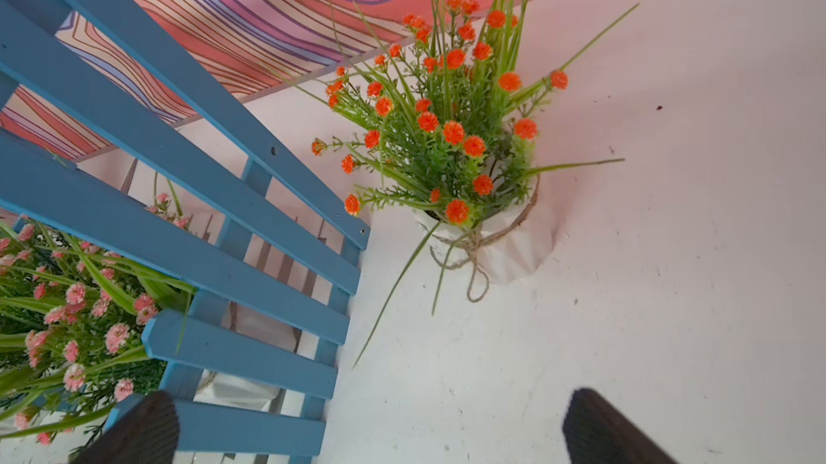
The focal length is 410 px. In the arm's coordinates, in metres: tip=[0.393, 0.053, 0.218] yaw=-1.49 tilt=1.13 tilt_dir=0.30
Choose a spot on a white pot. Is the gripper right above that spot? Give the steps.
White pot: pixel (510, 256)
Where the gripper would land: (521, 462)
Offset right in the picture ≈ 0.020 m, ignoring height (the point only appears left of the landing spot because of the viewpoint)
Offset up in the picture ≈ 0.103 m
Picture right, in the arm's axes = (cos(yaw), sin(yaw)) = (cos(-1.49), sin(-1.49)) = (0.081, -0.997)
Picture up, in the arm's axes = (-sin(yaw), cos(yaw)) = (0.997, 0.081)
Move = offset right × picture right + offset up × picture up = 0.020 × (0.081, -0.997) + 0.103 × (0.997, 0.081) = (0.104, -0.012) m
New position = tip + move = (0.393, 0.053) + (0.104, -0.012) = (0.497, 0.041) m
Length of the move = √(0.104² + (-0.012)²) = 0.105 m
Lined up (within 0.02 m)? 0.105 ≥ 0.02, so no
